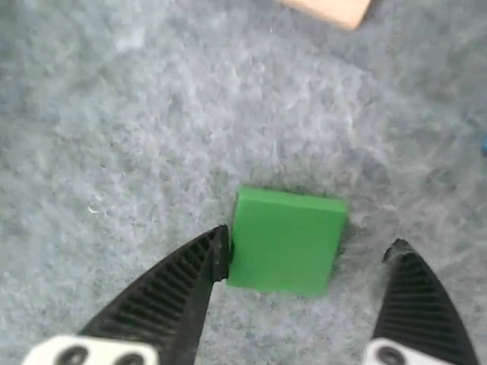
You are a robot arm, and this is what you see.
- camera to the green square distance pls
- About 4.4 in
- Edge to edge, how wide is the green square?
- About 1.4 in
